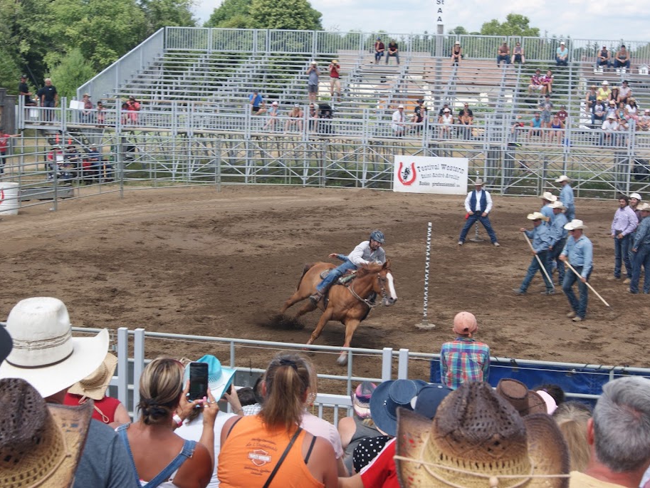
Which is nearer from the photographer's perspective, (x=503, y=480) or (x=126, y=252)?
(x=503, y=480)

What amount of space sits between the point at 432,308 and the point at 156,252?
21.3 feet

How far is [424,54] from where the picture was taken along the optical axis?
38.5m

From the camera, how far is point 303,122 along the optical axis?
28.9 meters

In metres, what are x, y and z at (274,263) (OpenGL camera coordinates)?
(-1.03, -0.39, -16.85)

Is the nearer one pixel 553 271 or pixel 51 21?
pixel 553 271

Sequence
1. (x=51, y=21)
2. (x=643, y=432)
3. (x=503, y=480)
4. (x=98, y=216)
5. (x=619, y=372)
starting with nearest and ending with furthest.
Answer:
(x=503, y=480), (x=643, y=432), (x=619, y=372), (x=98, y=216), (x=51, y=21)

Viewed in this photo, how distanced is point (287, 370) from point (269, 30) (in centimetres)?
3614

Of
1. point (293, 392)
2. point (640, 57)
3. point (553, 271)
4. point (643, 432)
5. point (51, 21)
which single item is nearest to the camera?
point (643, 432)

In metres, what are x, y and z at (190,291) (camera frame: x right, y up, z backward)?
(-2.37, -0.83, -14.59)

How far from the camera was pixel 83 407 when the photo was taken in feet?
8.29

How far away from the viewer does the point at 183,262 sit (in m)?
16.7

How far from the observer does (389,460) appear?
4.00m

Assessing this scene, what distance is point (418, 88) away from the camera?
36169 millimetres

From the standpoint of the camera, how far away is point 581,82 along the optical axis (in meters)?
35.8

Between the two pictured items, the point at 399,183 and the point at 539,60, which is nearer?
the point at 399,183

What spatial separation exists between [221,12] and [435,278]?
65.2 metres

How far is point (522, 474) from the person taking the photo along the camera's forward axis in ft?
7.82

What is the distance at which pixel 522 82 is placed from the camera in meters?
36.2

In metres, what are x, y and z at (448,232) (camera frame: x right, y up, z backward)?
(3.08, 0.29, -20.66)

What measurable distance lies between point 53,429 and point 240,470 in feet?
4.84

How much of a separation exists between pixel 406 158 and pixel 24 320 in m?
24.1

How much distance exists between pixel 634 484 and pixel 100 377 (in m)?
3.19
